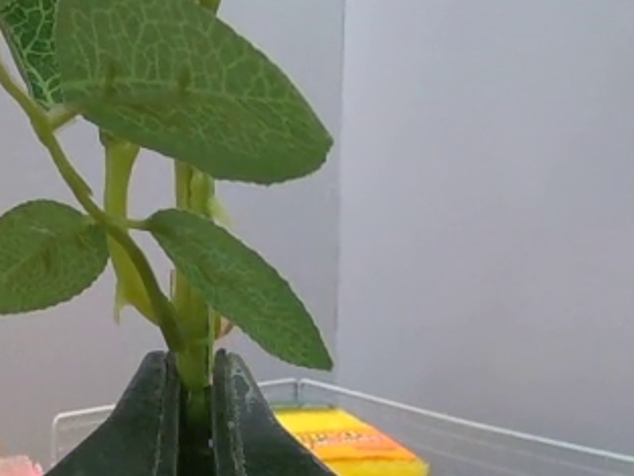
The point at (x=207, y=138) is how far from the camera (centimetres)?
9.6 centimetres

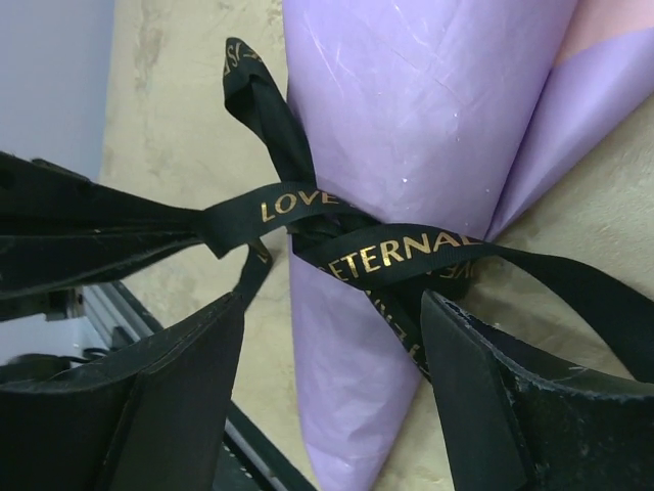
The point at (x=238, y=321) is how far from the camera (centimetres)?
13.9 centimetres

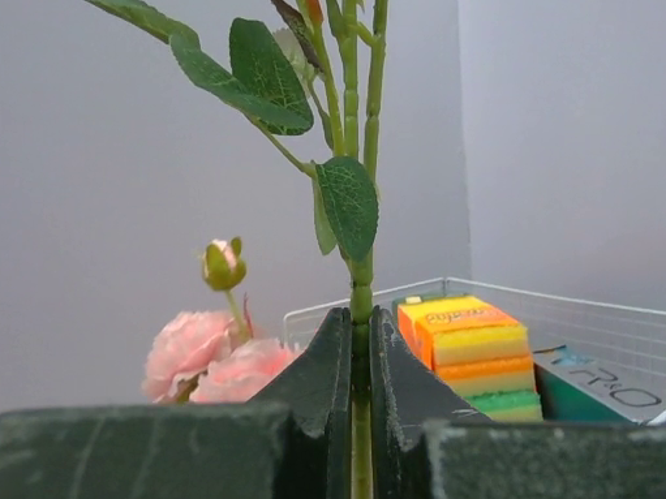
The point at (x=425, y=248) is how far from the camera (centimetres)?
58.1 centimetres

